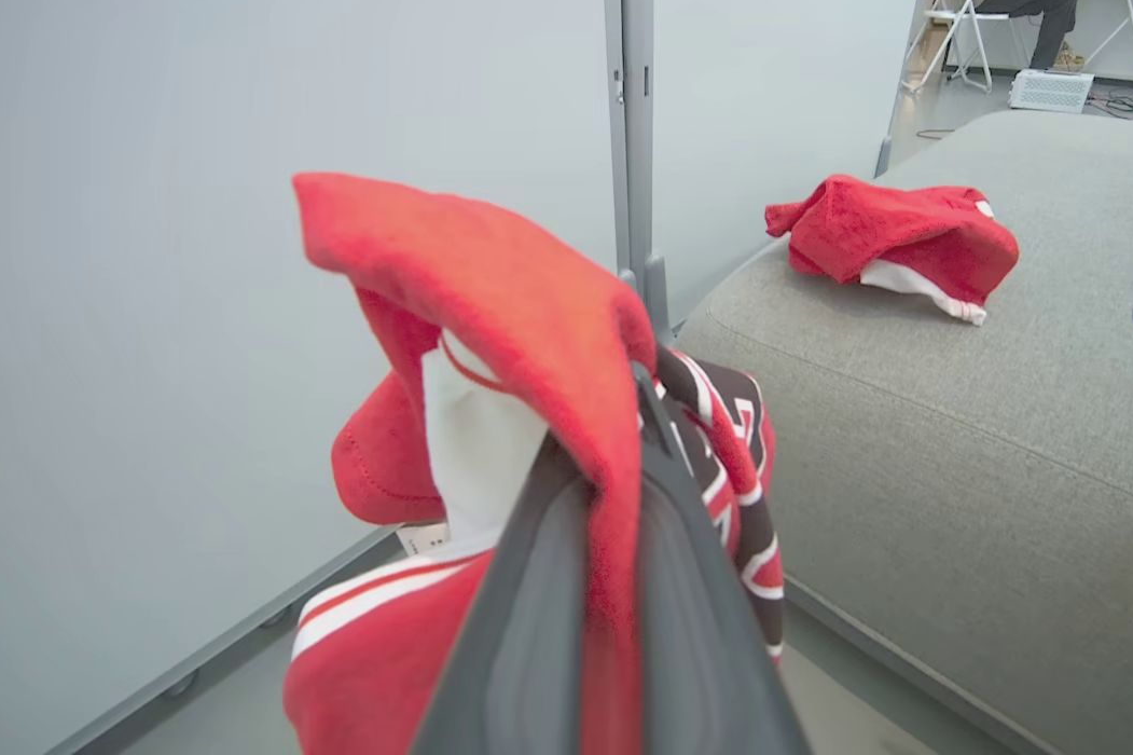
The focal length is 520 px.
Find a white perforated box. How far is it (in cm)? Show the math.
Pixel: (1052, 90)
Edge pixels: (1011, 88), (1087, 94)
Span in the image = √((1087 − 1011)² + (94 − 88)²) = 76 px
Real span ≈ 33.3 cm
Distance from the camera = focal length × real span / span in the image = 520 × 33.3 / 76 = 227.8 cm
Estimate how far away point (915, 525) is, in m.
0.368
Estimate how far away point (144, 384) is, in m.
0.394
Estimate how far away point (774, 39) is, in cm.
83.4
